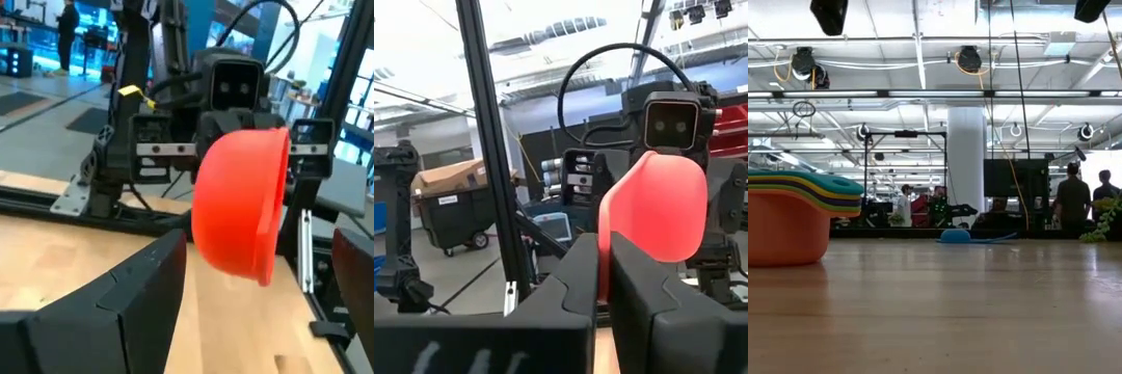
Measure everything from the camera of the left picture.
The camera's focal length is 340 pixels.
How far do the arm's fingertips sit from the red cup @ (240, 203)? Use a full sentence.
From the end effector fingertips to the red cup @ (240, 203) it is 0.017 metres.
